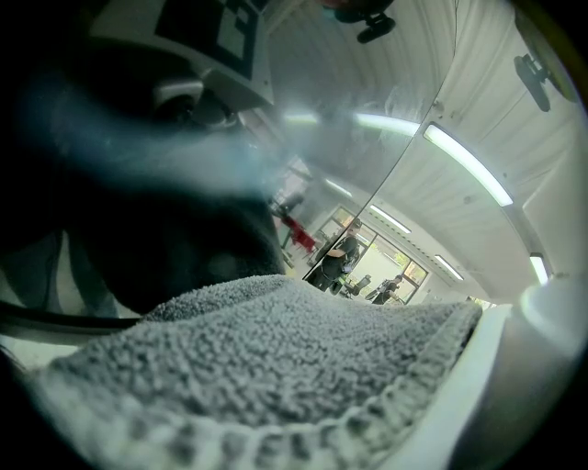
* **camera-to-spot at x=398, y=204 distance:** 2.90 m
